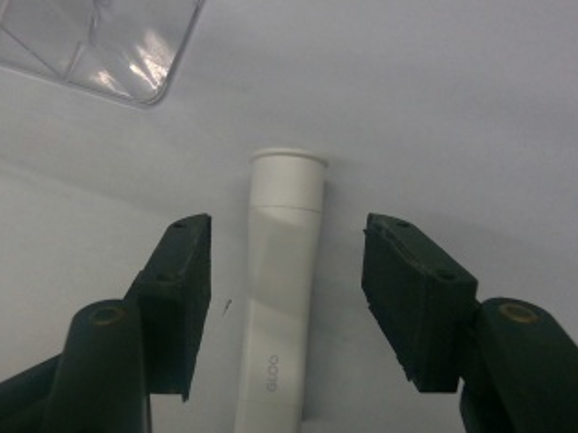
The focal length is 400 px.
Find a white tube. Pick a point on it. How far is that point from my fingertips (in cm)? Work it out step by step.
Where the fingertips would meet: pixel (285, 245), depth ≈ 11.2 cm
White tube: pixel (282, 298), depth ≈ 13.1 cm
Ahead = object depth - fingertip depth = 13.1 - 11.2 = 1.9 cm
Right of the fingertips ≈ 0.1 cm
Down from the fingertips ≈ 1.9 cm
Total distance = √(ahead² + right² + down²) = √(1.9² + 0.1² + 1.9²) = 2.7 cm
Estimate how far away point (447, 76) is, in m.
0.146
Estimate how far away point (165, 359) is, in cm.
7.2
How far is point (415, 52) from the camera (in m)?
0.149
